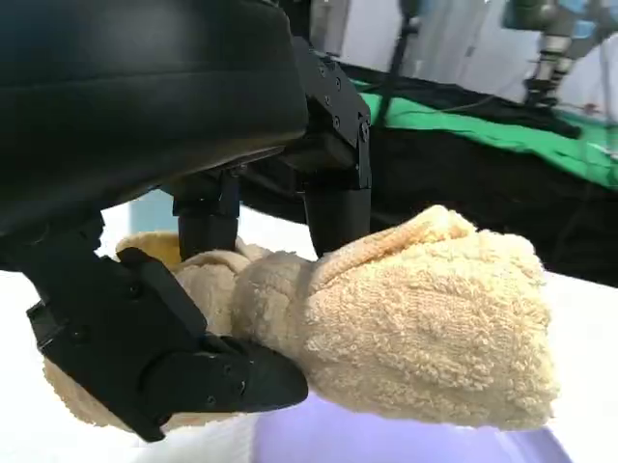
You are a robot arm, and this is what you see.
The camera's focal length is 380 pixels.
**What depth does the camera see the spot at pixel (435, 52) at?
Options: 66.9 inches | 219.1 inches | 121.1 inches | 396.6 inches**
66.9 inches

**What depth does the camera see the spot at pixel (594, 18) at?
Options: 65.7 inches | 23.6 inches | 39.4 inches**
39.4 inches

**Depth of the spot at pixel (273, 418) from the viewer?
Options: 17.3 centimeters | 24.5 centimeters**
24.5 centimeters

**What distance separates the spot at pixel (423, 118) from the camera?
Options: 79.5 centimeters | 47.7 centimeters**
79.5 centimeters

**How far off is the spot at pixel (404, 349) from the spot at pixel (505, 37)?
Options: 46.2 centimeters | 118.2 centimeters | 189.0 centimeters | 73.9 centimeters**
189.0 centimeters

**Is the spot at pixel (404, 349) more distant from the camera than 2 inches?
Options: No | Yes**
Yes

